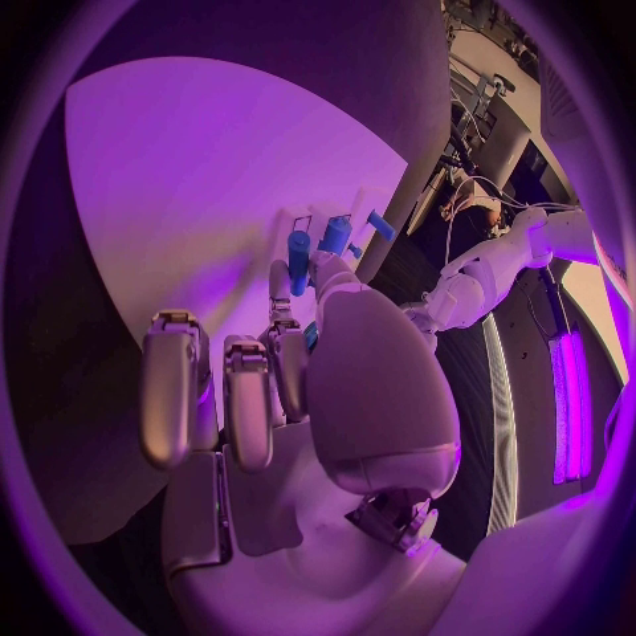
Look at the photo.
the board at (200, 172) distance to camera = 6.0 cm.
point (304, 121) distance to camera = 8.0 cm.
point (378, 126) distance to camera = 12.9 cm.
point (179, 217) distance to camera = 6.4 cm.
point (439, 180) distance to camera = 118.1 cm.
